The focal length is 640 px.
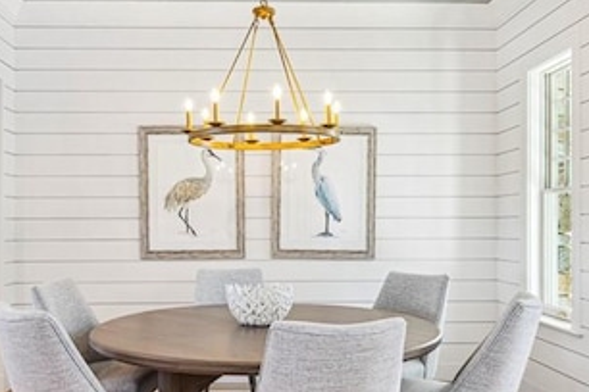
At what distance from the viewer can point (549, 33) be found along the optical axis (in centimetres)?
400

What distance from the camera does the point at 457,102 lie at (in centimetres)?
479

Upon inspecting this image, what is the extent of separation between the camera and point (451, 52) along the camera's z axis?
4.79 meters

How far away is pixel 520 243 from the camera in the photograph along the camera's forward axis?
14.3ft

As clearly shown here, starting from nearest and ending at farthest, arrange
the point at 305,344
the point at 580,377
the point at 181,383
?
the point at 305,344, the point at 181,383, the point at 580,377

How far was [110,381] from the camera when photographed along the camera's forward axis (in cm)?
299

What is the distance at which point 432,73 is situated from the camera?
15.7ft

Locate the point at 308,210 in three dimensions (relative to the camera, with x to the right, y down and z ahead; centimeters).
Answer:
(10, 11, 466)

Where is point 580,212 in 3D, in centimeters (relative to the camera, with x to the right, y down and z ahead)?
(157, 9, 362)

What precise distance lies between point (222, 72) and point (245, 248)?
1.29 m

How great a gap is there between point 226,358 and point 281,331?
0.47 metres

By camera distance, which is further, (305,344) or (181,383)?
(181,383)

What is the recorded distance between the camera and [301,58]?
4.70 m

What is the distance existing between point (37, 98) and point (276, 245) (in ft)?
6.60

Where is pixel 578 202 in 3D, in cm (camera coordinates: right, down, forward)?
(157, 4, 364)

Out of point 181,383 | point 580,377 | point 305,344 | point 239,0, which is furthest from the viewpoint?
point 239,0

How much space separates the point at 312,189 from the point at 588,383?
2.13m

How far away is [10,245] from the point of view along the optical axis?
4.42 metres

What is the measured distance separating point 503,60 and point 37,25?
11.0 feet

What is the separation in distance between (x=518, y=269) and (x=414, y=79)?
153 centimetres

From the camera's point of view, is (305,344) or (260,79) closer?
(305,344)

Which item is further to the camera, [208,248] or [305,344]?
[208,248]

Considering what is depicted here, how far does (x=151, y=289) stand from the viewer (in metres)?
4.58
